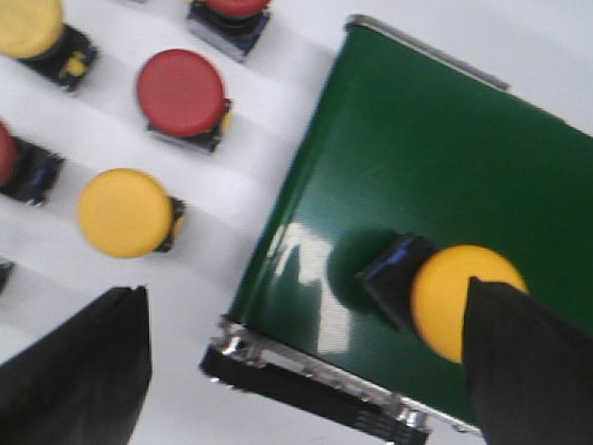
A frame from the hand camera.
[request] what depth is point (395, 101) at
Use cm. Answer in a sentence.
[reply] It's 26.2 centimetres away.
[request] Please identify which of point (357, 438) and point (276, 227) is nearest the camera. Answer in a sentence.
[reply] Point (276, 227) is closer.
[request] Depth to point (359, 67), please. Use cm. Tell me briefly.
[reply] About 26.0 centimetres.
